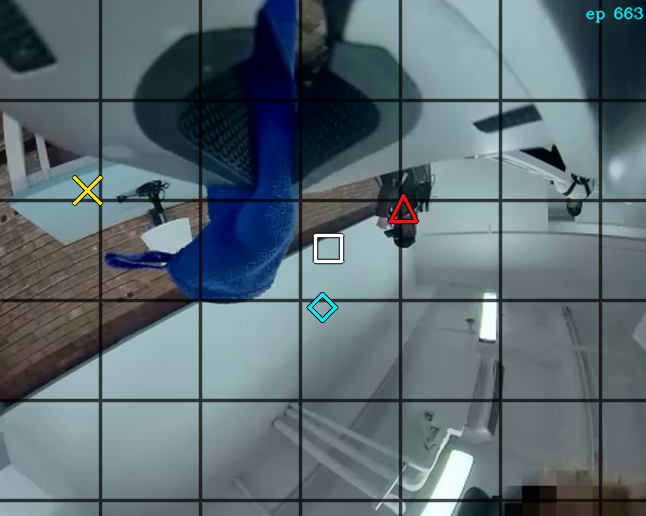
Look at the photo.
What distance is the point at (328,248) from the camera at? 2.37 m
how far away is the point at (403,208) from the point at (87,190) 1.95 m
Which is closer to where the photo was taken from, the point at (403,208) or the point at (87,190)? The point at (87,190)
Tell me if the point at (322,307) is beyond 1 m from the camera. Yes
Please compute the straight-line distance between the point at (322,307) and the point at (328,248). 0.63 m
